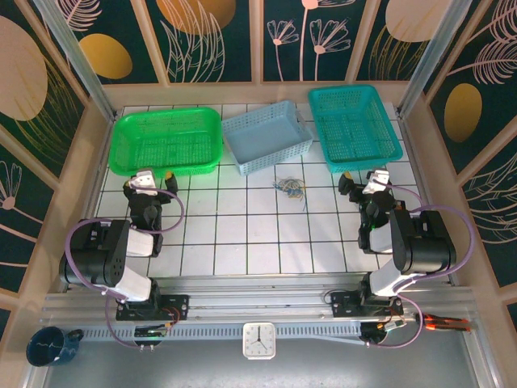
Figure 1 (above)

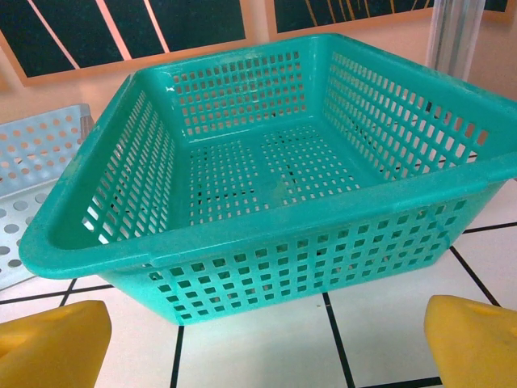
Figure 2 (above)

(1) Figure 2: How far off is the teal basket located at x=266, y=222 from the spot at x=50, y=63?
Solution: around 458 mm
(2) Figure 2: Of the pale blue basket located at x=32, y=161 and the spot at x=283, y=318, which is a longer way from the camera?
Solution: the pale blue basket located at x=32, y=161
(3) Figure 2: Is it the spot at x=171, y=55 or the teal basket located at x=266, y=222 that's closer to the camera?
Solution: the teal basket located at x=266, y=222
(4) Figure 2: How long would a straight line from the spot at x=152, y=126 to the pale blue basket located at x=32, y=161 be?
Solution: around 174 mm
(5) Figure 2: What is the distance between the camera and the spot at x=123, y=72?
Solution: around 442 mm
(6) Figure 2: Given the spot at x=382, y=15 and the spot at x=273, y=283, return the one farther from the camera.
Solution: the spot at x=382, y=15
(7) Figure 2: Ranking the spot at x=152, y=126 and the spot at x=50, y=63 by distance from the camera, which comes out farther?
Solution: the spot at x=50, y=63
